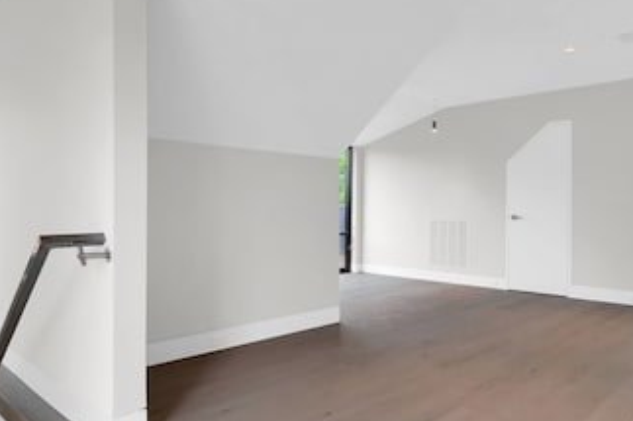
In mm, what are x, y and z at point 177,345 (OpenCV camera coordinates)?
(-1004, 982, 3620)

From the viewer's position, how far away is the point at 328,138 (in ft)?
14.5

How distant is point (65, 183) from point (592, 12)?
13.1ft

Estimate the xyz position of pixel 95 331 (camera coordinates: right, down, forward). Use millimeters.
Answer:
(-1053, 578, 2392)

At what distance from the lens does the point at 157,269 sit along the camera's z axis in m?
3.56

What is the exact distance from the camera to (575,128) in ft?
19.1

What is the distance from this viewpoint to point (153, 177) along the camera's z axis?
3.55 metres

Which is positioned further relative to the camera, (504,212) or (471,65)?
(504,212)

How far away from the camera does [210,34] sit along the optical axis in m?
3.13

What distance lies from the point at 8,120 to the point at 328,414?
2.91 m

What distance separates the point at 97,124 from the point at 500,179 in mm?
5522

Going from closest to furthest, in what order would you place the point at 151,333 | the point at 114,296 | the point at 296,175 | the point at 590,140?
the point at 114,296 → the point at 151,333 → the point at 296,175 → the point at 590,140

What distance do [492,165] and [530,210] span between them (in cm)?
81

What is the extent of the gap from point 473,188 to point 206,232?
438 cm

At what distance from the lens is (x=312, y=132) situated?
427 centimetres

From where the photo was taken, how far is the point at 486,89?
611cm

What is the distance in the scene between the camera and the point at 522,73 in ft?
17.7

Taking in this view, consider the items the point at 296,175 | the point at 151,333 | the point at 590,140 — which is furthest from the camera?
the point at 590,140

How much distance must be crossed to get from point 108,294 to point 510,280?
551cm

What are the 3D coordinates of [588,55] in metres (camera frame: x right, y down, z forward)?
(2.78, -1.58, 4.74)

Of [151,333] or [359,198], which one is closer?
[151,333]

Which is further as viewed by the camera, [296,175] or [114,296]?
[296,175]

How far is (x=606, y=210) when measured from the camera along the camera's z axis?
559 centimetres
